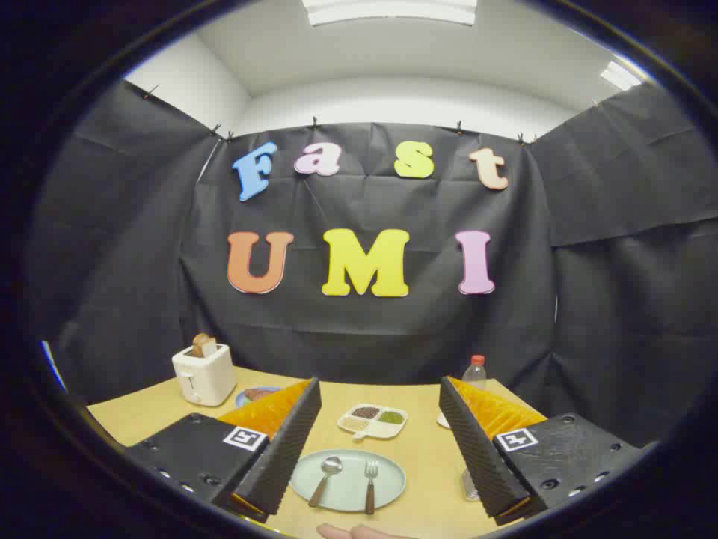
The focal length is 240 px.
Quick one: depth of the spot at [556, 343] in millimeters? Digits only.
766

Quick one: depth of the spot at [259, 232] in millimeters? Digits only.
1032

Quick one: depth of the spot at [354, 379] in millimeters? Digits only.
906

